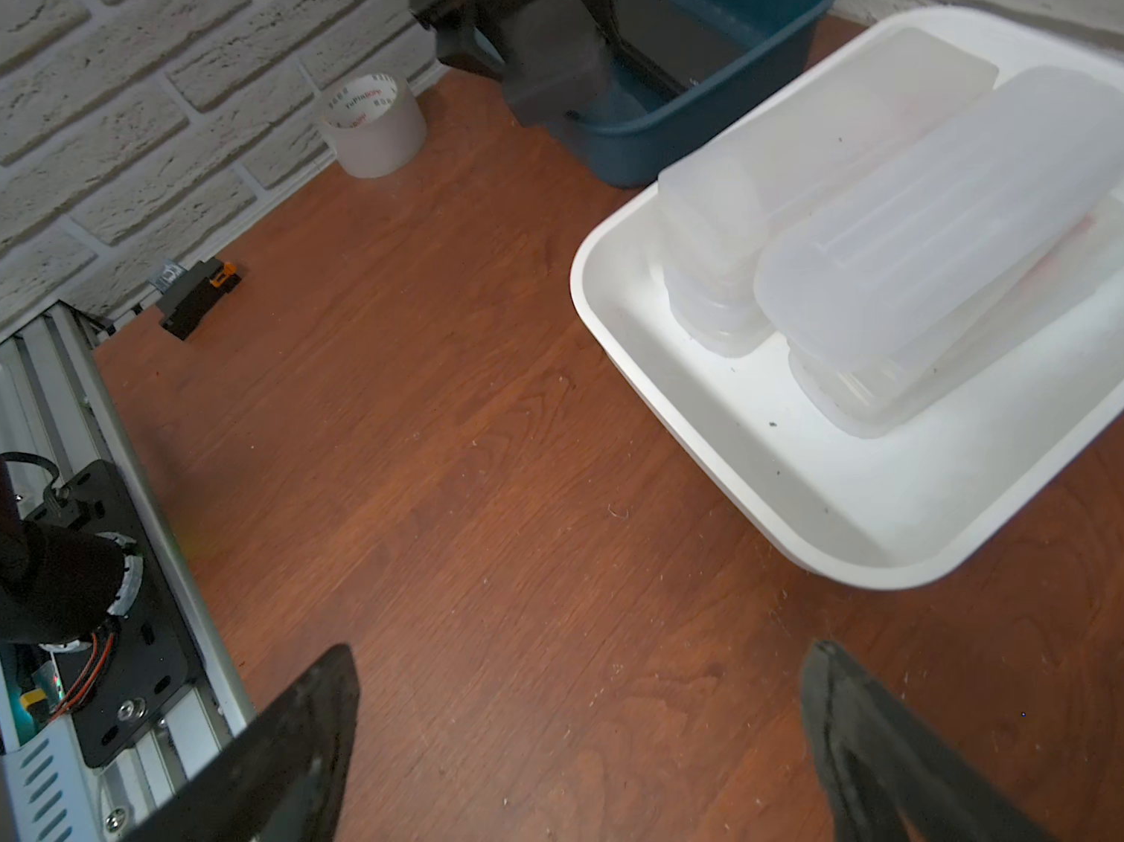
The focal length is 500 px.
open gripper how much for the tape roll? Measure in cm. Digits only. 9.2
Along the viewing direction, how far away is the frosted white pencil cases? Measure in cm. Digits only. 25.9
